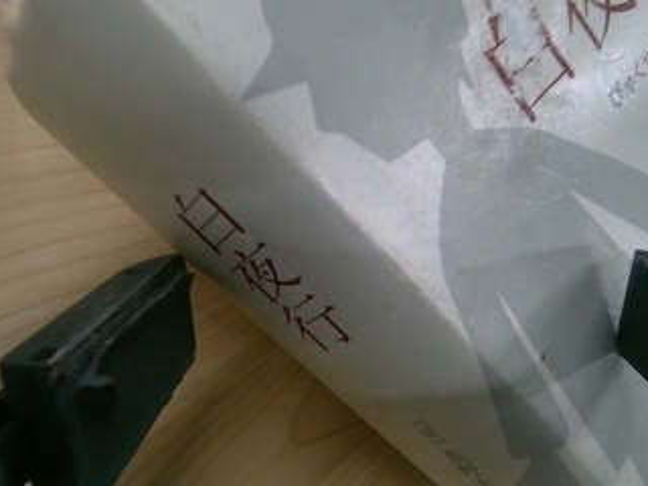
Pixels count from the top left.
how far away is pixel column 3, row 262 from the camera in this shot
In millimeters, please. No need to be exact.
129

how far away is pixel column 377, row 345 from the camera in this shot
In millimeters, please. No need to be exact.
89

how far away is pixel column 175, row 347 from the camera in this shot
In millimeters, please. No need to be exact.
85

how far away is pixel column 464, row 45 from the camera in this shot
In millimeters, please. No need to be exact.
89

how far away is pixel column 363, row 199 from the camera in this shot
In millimeters, please. No need to be exact.
78

how far away is pixel column 489, row 25 from the camera in this shot
In millimeters, please. No need to be exact.
91

If I'm looking through this camera, how far away is pixel column 215, row 227 (millimeters)? No need to be exact.
89

